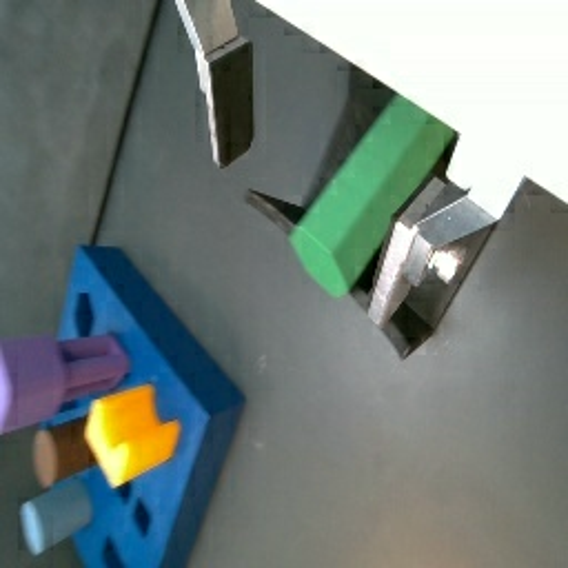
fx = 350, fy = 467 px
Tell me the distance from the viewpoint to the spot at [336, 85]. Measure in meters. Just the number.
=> 0.268
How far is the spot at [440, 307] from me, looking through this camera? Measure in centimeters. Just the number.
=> 22.4
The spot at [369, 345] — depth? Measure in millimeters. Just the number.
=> 256
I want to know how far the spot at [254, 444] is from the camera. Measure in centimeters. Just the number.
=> 31.5
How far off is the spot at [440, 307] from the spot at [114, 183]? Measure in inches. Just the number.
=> 15.1
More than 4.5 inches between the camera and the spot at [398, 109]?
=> Yes.
